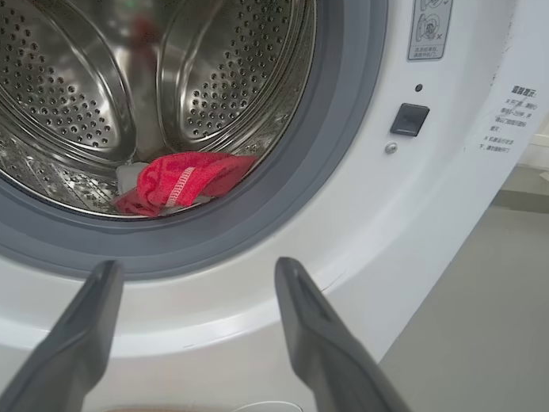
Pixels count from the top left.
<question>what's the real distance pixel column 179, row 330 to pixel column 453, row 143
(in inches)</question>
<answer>Roughly 11 inches in a straight line.</answer>
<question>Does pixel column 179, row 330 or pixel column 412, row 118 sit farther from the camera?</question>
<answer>Pixel column 179, row 330 is deeper.</answer>
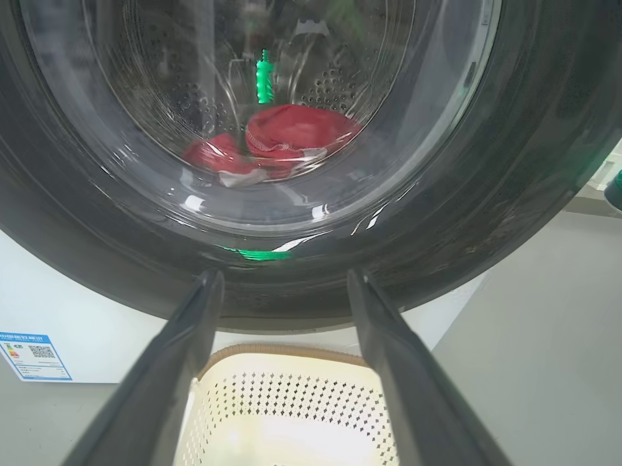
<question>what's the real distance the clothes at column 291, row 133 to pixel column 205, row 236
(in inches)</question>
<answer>Roughly 6 inches in a straight line.</answer>
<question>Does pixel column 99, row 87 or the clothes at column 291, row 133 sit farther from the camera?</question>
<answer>The clothes at column 291, row 133 is deeper.</answer>
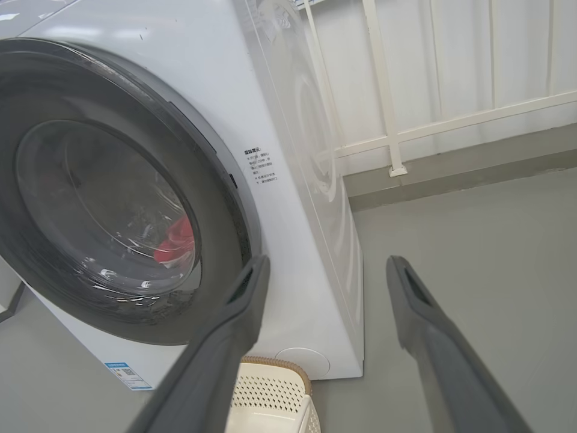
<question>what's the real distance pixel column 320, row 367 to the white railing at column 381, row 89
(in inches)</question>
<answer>Roughly 37 inches in a straight line.</answer>
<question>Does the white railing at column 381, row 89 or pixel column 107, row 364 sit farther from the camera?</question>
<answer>The white railing at column 381, row 89 is deeper.</answer>
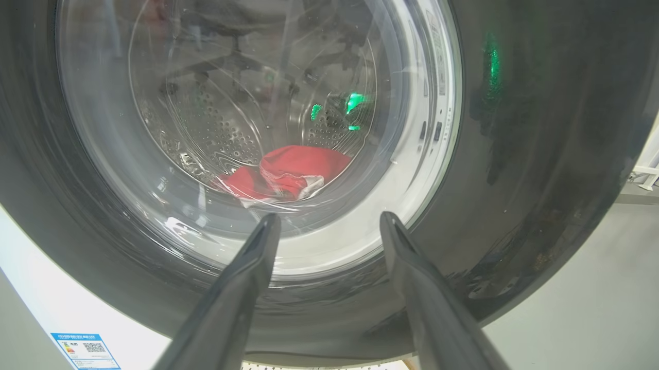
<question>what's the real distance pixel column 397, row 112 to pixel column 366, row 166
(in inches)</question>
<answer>Roughly 3 inches in a straight line.</answer>
